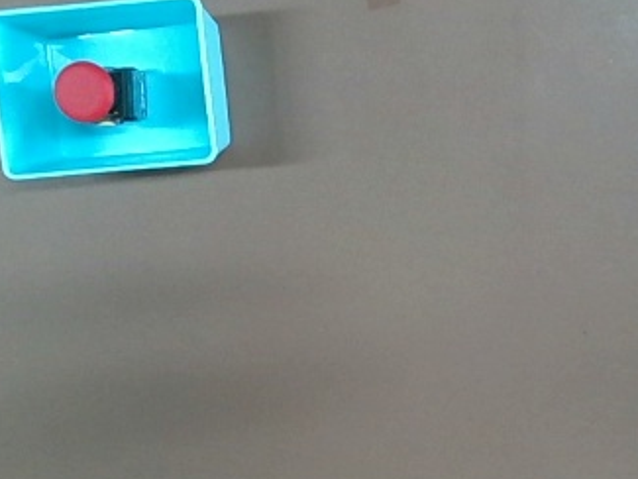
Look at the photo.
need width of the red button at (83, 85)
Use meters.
0.038 m

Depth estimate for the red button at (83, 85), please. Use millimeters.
About 479 mm.

